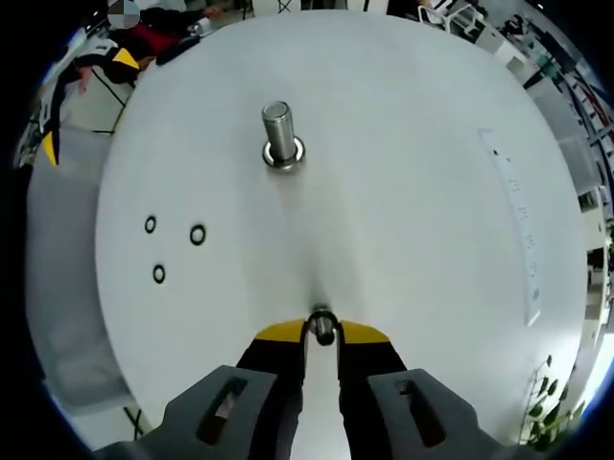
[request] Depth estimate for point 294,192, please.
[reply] Around 16.8 cm.
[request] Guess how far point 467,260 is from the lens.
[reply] Around 16.0 cm.
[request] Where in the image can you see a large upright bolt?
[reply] 279,134
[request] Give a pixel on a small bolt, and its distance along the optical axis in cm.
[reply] 323,325, 11.8 cm
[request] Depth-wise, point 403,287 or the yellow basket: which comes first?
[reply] Not in frame.
